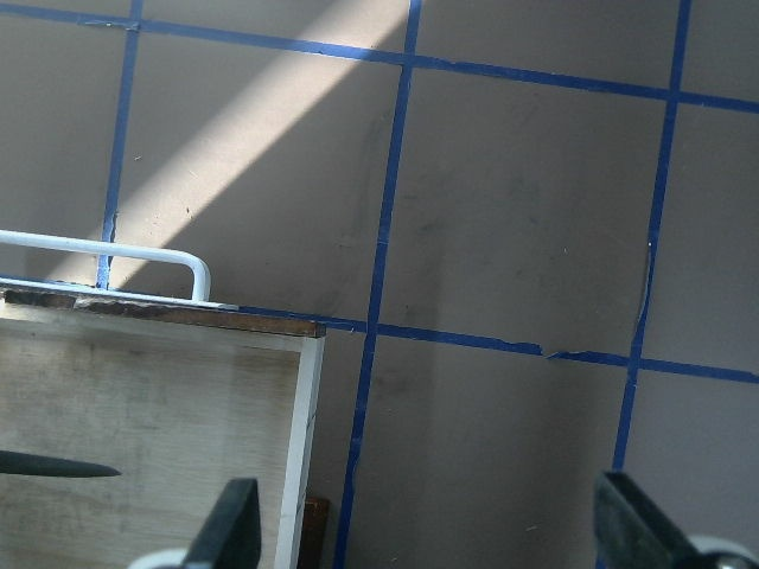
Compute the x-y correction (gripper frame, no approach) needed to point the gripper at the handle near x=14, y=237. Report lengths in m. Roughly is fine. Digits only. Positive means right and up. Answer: -0.25, 0.07
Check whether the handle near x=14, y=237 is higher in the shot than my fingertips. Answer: yes
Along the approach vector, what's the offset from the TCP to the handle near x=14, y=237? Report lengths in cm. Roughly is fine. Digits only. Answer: 21
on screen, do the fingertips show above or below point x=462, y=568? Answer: above
